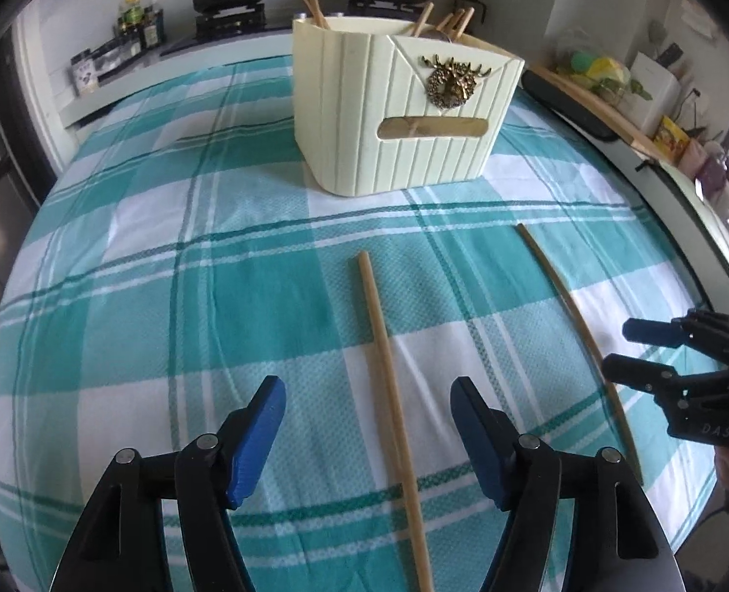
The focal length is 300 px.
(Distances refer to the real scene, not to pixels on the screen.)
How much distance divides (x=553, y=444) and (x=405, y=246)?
155 mm

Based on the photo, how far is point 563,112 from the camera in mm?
399

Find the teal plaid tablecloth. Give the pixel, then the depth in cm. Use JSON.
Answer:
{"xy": [123, 283], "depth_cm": 16.1}

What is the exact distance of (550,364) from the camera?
0.160 m

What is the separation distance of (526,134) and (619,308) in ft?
0.904

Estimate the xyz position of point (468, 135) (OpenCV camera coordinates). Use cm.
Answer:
(8.1, -12.6, 20.3)

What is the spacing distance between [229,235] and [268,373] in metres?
0.103

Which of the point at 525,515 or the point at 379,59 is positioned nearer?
the point at 525,515

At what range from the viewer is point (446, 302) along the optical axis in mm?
176

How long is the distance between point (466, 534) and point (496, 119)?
276 mm

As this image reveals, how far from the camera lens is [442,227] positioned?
212 millimetres

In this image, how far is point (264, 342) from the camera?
15.3 centimetres

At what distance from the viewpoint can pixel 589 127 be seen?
0.356m

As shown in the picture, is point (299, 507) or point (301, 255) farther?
point (301, 255)

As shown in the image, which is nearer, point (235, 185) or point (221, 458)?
point (221, 458)

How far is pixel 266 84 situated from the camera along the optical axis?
1.149 feet

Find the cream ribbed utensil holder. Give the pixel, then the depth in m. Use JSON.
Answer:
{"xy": [397, 122], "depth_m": 0.175}

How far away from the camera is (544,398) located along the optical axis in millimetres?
147

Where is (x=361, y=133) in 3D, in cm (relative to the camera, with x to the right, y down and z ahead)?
(-0.2, -10.4, 17.3)
